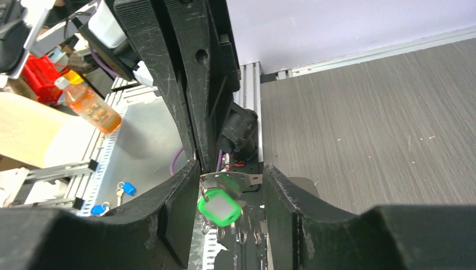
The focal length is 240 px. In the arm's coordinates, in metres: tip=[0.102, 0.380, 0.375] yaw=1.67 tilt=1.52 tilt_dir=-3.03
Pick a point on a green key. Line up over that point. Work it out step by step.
Green key: pixel (220, 209)
Going straight down, the gripper lands at: (243, 188)
Gap right in the picture: about -0.018 m
Gap up in the picture: about -0.012 m
Picture right, in the arm's axes = (cos(yaw), sin(yaw)) = (cos(1.67), sin(1.67)) = (-0.099, 0.995)
Picture up, in the arm's axes = (-sin(yaw), cos(yaw)) = (-0.995, -0.099)
Move = gap right * picture right + gap up * picture up = -0.018 * (-0.099, 0.995) + (-0.012) * (-0.995, -0.099) = (0.014, -0.017) m
New position = tip + move = (0.102, 0.380) + (0.014, -0.017) = (0.116, 0.363) m
Length of the move = sqrt(0.014^2 + (-0.017)^2) = 0.022 m
Already lined up (within 0.02 m)? 0.022 >= 0.02, so no
